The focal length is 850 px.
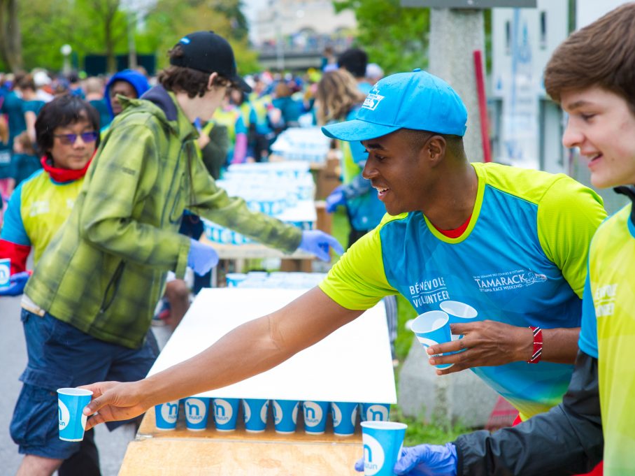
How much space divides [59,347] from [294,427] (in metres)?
1.19

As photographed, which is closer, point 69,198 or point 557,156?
point 69,198

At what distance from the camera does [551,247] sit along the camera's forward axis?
238 centimetres

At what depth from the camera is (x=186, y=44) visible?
4212 millimetres

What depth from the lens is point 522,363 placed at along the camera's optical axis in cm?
258

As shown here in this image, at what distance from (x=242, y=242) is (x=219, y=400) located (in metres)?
3.19

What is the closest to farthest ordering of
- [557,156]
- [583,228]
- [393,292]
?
[583,228] < [393,292] < [557,156]

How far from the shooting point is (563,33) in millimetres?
8041

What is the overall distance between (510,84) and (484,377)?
375 inches

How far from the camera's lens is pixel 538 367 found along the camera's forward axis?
8.42 feet

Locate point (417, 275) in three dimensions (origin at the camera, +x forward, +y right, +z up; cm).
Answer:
(257, 30, -11)

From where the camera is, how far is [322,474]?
2.81 metres

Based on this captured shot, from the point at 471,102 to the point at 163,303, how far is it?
3.80 metres

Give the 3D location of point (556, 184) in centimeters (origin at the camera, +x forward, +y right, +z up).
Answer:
(239, 67, 15)

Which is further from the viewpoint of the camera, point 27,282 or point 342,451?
point 27,282

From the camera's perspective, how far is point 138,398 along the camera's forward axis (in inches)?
104

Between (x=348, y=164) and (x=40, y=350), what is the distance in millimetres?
3996

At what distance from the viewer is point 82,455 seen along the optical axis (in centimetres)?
393

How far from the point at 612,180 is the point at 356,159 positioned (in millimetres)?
4799

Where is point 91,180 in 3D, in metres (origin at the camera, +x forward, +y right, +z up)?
(3.63, -0.96, 0.25)

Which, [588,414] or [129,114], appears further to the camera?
[129,114]

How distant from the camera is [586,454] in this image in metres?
1.95

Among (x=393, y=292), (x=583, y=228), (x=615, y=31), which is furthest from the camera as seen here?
(x=393, y=292)
